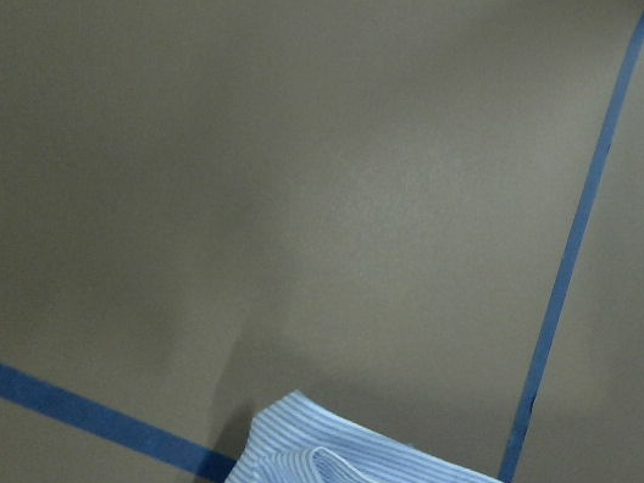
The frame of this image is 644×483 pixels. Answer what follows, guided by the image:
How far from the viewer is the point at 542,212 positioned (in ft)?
0.988

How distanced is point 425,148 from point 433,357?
0.330 feet

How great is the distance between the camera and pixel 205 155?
0.230 meters

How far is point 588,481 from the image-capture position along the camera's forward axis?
292 millimetres

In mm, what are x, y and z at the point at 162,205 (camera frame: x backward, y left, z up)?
(-221, 61, 14)

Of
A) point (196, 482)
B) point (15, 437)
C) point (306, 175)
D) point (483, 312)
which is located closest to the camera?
point (15, 437)

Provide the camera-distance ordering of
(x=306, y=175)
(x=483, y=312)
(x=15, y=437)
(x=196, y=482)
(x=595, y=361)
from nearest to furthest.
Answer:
(x=15, y=437) < (x=196, y=482) < (x=306, y=175) < (x=483, y=312) < (x=595, y=361)

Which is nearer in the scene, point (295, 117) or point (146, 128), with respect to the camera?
point (146, 128)

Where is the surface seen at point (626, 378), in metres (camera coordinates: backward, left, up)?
(-0.314, -0.172, -0.078)

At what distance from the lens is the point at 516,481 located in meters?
0.272

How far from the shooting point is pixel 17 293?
19.7cm

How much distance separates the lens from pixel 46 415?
0.196 metres

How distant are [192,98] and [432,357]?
15.5cm

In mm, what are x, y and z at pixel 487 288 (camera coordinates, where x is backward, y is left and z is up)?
(-280, -82, -23)

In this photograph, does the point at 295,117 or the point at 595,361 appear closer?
the point at 295,117

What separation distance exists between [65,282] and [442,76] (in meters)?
0.197

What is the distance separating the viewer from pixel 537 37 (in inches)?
12.41

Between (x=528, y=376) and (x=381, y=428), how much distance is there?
0.089 meters

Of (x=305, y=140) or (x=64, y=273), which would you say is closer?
(x=64, y=273)

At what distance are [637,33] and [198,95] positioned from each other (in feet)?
0.942

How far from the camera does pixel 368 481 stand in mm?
221

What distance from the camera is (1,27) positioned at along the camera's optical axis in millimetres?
205
